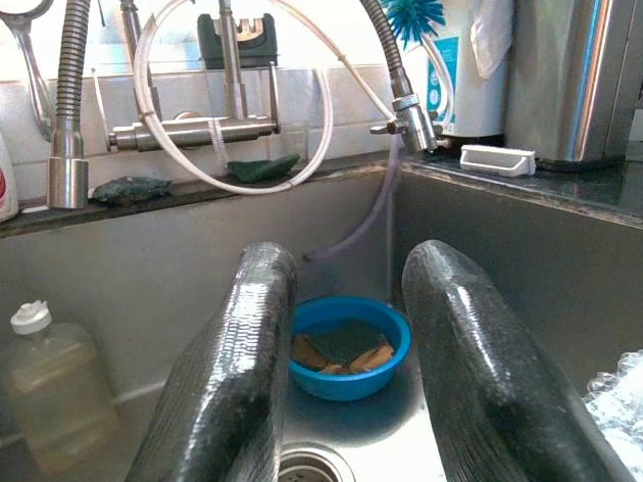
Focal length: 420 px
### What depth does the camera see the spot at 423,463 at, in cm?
37.6

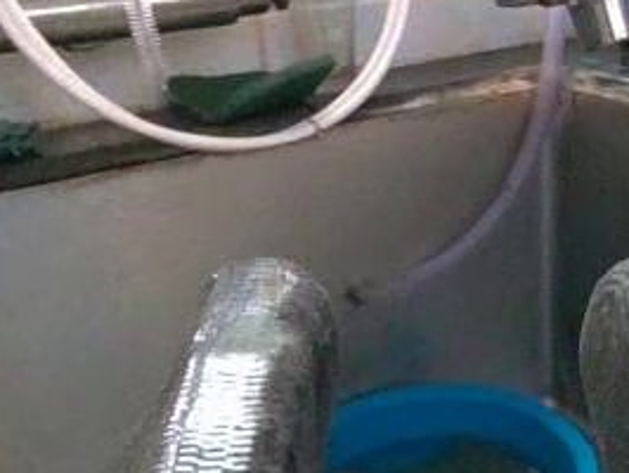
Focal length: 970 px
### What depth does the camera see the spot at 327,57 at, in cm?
49.6

